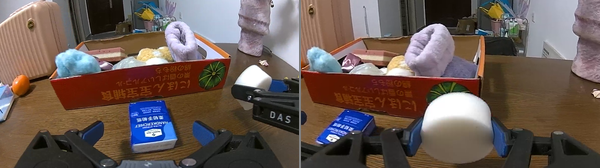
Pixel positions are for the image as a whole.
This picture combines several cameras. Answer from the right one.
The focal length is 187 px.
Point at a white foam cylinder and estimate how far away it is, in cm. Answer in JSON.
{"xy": [456, 127], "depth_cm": 11.5}
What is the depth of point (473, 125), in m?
0.115
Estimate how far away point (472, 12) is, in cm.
448.7
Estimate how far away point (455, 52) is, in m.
0.440
